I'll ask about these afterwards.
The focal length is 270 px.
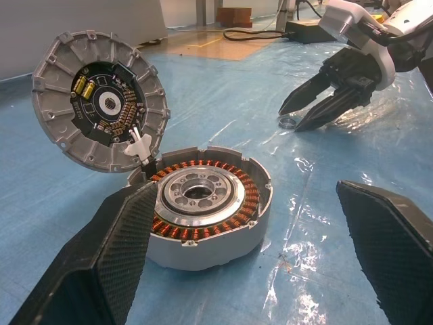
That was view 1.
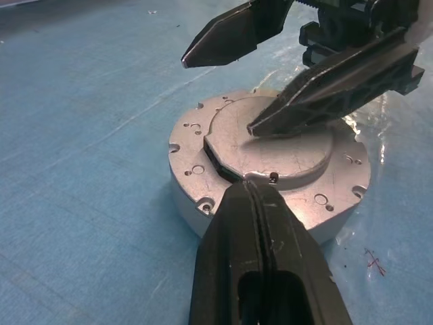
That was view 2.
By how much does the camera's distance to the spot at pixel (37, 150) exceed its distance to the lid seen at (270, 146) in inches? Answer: About 2.5 in
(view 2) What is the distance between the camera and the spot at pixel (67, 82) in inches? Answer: About 9.7 in
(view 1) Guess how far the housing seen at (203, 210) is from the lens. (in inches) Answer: About 6.0 in
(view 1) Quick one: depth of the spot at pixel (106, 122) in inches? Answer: About 6.8 in
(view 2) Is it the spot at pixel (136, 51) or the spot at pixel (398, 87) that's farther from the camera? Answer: The spot at pixel (136, 51)
